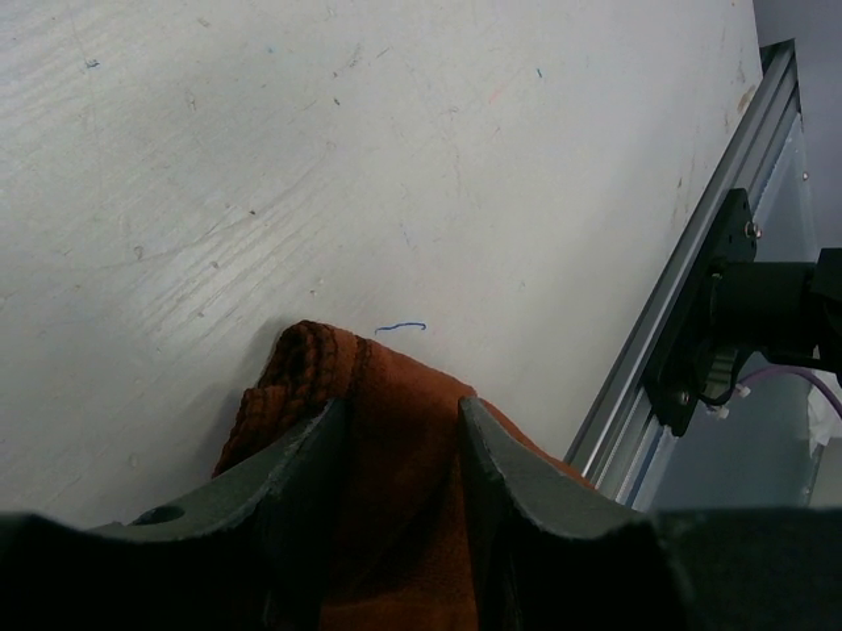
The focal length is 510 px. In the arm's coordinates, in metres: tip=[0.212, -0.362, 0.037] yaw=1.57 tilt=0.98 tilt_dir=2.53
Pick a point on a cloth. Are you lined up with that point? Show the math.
Cloth: at (399, 558)
Where the gripper would land if lowered straight down: (387, 400)
Error right in the image ~ 0.004 m
Error up in the image ~ -0.051 m
Image right, in the arm's axes = (cos(yaw), sin(yaw)) = (cos(1.57), sin(1.57)) = (0.001, 1.000)
Image up, in the arm's axes = (-sin(yaw), cos(yaw)) = (-1.000, 0.001)
Move = error right * image right + error up * image up = 0.004 * (0.001, 1.000) + (-0.051) * (-1.000, 0.001) = (0.051, 0.004) m
Goal = tip + move = (0.212, -0.362) + (0.051, 0.004) = (0.263, -0.358) m
Distance to move = sqrt(0.051**2 + 0.004**2) = 0.051 m
Lined up (within 0.02 m)? 0.051 >= 0.02, so no
